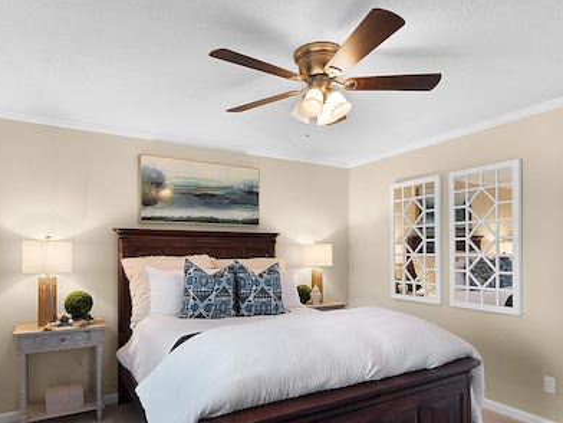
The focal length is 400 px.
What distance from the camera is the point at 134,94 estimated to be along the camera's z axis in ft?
9.78

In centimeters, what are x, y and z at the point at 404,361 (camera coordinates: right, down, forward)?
(68, 84, 216)

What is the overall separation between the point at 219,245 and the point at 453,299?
2.37m

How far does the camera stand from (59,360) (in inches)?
128

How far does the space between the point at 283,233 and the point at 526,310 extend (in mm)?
2489

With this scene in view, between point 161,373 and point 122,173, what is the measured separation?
2.36m

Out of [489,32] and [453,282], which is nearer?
[489,32]

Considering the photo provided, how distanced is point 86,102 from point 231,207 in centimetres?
173

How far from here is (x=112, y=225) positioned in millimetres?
3658

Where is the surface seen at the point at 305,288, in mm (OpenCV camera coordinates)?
(259, 879, 4410)

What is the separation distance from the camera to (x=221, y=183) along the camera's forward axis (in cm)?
426

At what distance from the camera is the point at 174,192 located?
3.98m

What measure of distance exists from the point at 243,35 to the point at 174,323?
1.95 m

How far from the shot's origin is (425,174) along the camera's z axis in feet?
13.9

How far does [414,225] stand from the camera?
14.1 feet

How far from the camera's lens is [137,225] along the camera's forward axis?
3.79 m

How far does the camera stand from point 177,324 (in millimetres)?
2772

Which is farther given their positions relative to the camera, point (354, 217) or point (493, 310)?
point (354, 217)

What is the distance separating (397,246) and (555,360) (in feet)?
5.91

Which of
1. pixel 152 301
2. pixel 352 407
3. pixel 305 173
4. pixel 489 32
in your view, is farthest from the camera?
pixel 305 173

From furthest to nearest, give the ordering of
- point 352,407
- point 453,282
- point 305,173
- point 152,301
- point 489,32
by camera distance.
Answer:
point 305,173 > point 453,282 > point 152,301 > point 489,32 > point 352,407

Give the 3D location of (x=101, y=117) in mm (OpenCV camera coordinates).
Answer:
(-1564, -799, 3442)

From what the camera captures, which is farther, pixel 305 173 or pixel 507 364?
pixel 305 173
